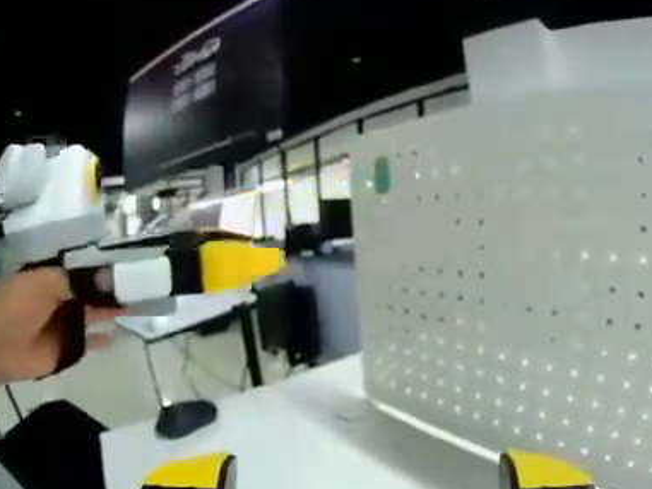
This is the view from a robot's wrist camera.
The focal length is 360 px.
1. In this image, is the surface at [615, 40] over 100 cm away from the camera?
Yes.
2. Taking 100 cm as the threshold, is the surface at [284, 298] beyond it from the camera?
Yes.
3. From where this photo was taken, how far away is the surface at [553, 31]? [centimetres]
209 cm.
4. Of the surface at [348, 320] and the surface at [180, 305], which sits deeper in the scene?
The surface at [348, 320].
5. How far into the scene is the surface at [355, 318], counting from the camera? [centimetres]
243 cm.
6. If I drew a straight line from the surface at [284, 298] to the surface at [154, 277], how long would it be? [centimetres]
245 cm.
